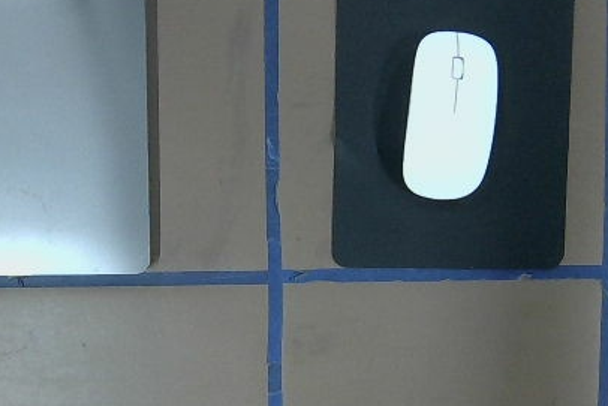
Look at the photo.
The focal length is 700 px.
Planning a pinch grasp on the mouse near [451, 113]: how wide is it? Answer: 5.9 centimeters
